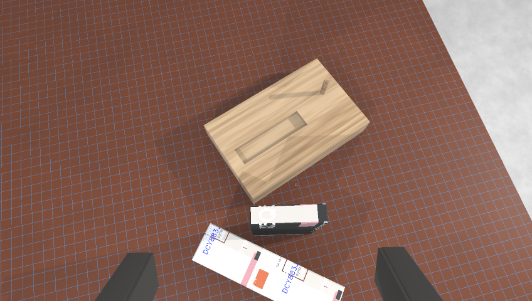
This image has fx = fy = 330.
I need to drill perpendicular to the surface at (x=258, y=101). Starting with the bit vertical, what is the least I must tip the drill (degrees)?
0

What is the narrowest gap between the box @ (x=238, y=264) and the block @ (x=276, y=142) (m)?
0.034

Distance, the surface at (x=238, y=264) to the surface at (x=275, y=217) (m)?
0.041

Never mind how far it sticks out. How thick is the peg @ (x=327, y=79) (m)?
0.005

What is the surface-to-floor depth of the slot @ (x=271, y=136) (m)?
0.005

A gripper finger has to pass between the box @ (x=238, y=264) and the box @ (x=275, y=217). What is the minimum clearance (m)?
0.008

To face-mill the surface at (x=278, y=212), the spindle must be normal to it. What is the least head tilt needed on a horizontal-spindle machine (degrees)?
90

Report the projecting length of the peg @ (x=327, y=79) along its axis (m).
0.023

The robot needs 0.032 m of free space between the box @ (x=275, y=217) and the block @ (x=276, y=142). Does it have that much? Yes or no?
no

